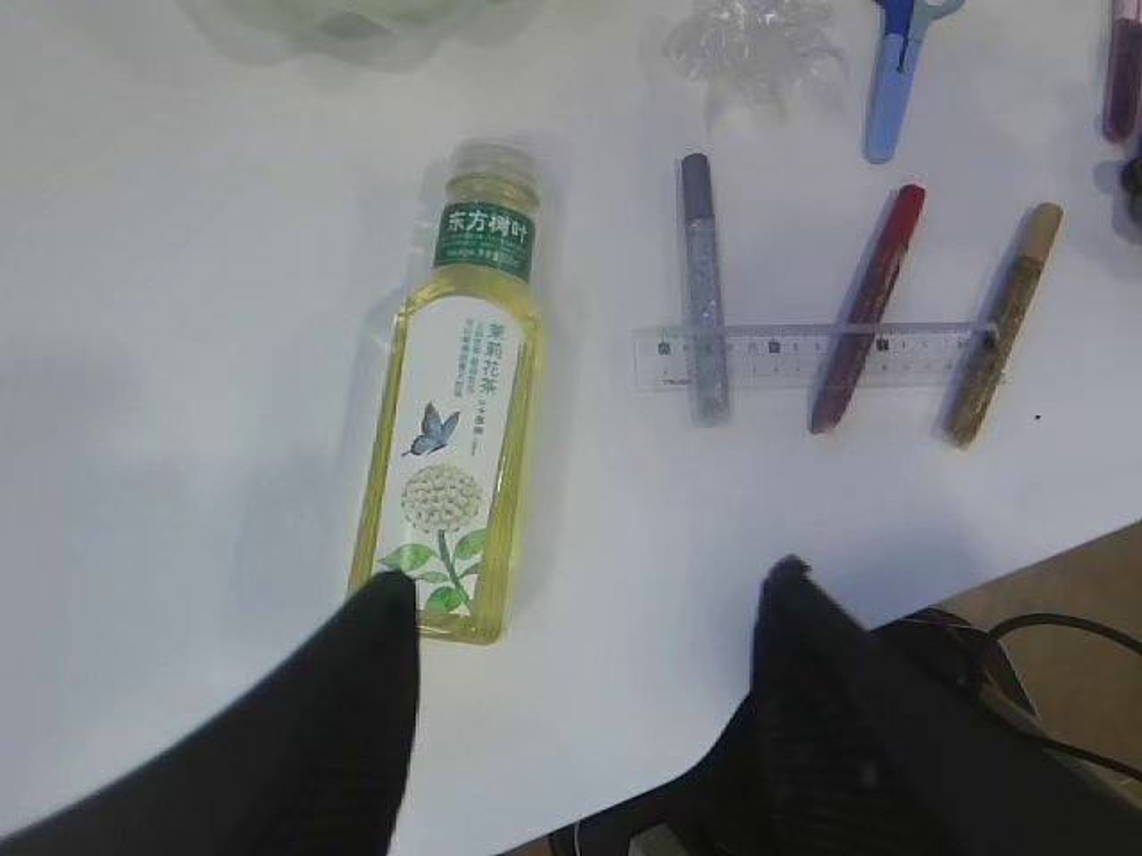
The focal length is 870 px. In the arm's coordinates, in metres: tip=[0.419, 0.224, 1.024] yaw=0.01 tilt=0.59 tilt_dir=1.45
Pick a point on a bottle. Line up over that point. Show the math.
Bottle: at (455, 418)
Spot straight below the gripper: (527, 606)
Error right in the picture ≈ -0.030 m
Error up in the picture ≈ 0.068 m
Picture right, in the arm's axes = (cos(yaw), sin(yaw)) = (cos(0.01), sin(0.01)) = (1.000, 0.010)
Picture up, in the arm's axes = (-sin(yaw), cos(yaw)) = (-0.010, 1.000)
Move = error right * picture right + error up * picture up = -0.030 * (1.000, 0.010) + 0.068 * (-0.010, 1.000) = (-0.031, 0.068) m
Goal = tip + move = (0.419, 0.224) + (-0.031, 0.068) = (0.388, 0.292) m
Distance to move = sqrt((-0.031)^2 + 0.068^2) = 0.075 m
Lined up before the move (within 0.02 m)? 0.075 >= 0.02, so no
